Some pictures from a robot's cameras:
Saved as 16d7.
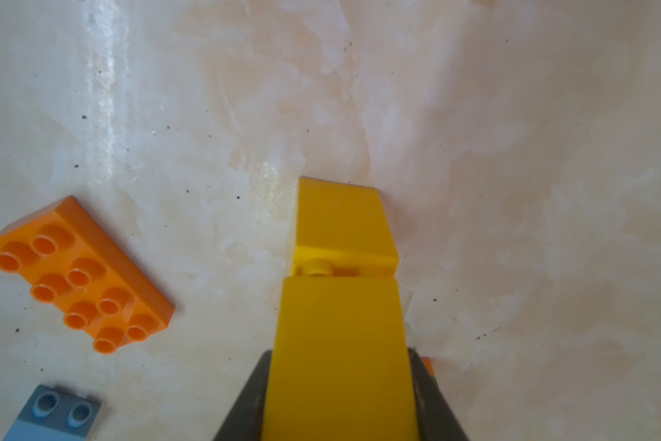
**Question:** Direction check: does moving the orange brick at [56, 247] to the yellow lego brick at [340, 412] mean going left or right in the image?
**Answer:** Right.

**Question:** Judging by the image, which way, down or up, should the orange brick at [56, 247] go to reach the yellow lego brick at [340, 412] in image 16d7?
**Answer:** Down.

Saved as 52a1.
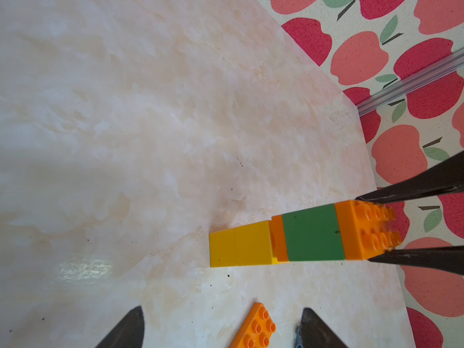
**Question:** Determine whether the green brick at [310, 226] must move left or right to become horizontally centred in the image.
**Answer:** Left.

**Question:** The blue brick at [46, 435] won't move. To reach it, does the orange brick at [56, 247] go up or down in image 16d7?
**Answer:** Down.

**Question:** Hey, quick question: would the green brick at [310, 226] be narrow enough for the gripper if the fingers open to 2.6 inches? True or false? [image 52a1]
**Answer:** True.

